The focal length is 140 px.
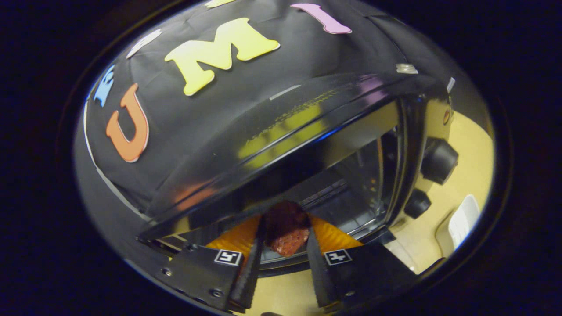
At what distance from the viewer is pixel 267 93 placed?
379 mm

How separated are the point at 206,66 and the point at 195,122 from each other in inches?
8.38

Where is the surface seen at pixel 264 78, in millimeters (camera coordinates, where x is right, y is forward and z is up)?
(-48, 355, 287)

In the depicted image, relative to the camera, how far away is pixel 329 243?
0.08 metres

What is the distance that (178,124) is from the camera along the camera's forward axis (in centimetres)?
35.4

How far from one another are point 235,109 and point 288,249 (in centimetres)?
41.0

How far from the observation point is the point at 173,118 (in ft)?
1.12

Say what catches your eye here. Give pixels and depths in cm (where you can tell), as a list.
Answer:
- food [286,232]: 10.8 cm
- open oven [307,131]

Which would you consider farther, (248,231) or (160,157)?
(160,157)

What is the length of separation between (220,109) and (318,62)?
0.37 meters

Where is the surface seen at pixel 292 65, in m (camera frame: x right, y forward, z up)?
(0.035, 0.344, 0.344)

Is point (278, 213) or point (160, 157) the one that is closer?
point (278, 213)

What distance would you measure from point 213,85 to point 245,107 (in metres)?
0.14

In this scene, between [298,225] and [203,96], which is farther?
[203,96]

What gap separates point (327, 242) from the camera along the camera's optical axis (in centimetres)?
8.2

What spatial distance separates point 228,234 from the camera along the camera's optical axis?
94mm

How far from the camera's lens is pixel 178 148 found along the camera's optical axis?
388mm

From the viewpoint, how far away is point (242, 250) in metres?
0.07
